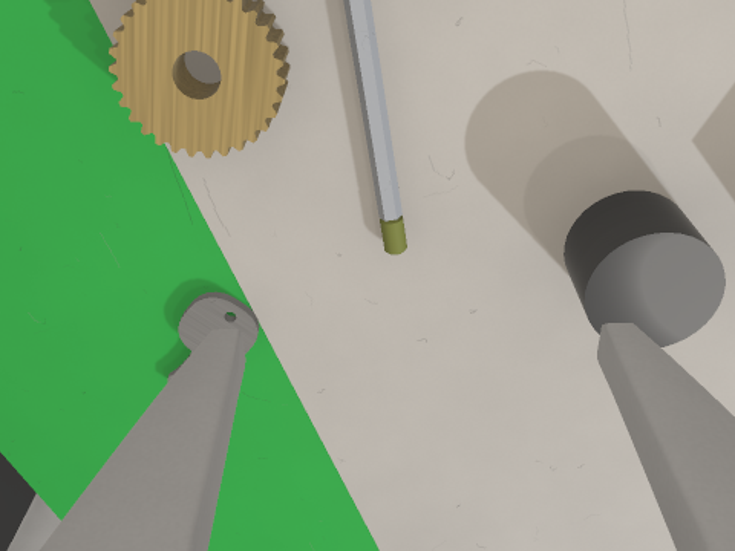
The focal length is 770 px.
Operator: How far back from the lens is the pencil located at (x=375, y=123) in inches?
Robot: 8.5 in
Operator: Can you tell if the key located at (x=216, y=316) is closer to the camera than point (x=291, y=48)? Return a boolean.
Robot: False
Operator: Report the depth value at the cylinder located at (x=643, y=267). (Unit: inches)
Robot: 8.4 in
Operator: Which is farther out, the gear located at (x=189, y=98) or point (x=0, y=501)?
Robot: Point (x=0, y=501)
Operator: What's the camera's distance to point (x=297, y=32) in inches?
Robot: 8.3 in
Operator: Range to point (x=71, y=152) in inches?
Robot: 9.0 in
